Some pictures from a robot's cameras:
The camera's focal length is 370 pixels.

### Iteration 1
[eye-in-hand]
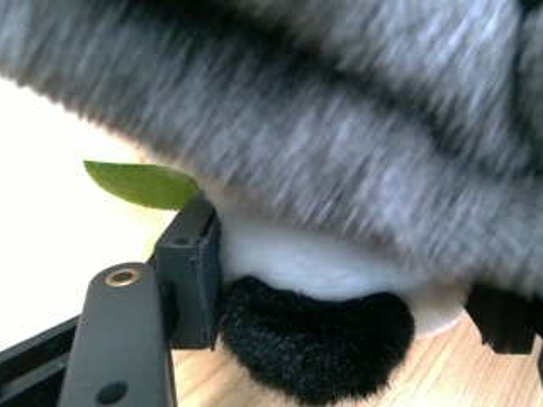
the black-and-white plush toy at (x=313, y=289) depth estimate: 85 mm
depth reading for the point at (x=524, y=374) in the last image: 140 mm
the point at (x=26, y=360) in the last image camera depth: 69 mm

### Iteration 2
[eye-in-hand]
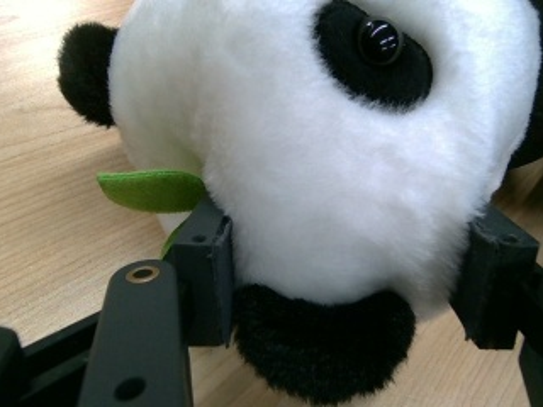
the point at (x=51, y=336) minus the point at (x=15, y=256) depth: -60 mm
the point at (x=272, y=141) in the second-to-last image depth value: 58 mm
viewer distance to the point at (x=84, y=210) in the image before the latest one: 146 mm
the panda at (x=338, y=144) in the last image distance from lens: 82 mm
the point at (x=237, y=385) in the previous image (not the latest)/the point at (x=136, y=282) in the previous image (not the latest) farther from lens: the point at (x=237, y=385) in the previous image (not the latest)
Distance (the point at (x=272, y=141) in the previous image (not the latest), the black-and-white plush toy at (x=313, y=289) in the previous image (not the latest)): 41 mm
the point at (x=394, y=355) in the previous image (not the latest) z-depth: 77 mm
